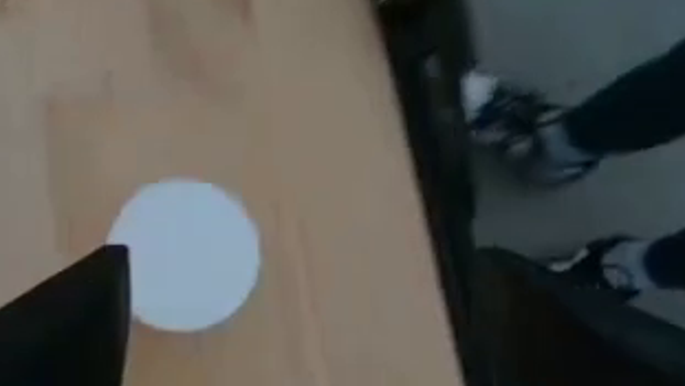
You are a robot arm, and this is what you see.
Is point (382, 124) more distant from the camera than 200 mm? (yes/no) yes
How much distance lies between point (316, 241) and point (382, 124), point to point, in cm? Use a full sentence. The real-world distance between point (316, 241) and point (382, 124) is approximately 6.1 cm.
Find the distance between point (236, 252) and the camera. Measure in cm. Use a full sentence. Point (236, 252) appears at a camera distance of 21.0 cm.
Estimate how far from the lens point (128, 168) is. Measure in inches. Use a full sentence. The camera sees point (128, 168) at a depth of 10.7 in.
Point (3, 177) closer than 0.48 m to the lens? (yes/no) yes
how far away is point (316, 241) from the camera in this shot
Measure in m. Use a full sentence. The distance between the lens and point (316, 241) is 0.291 m.
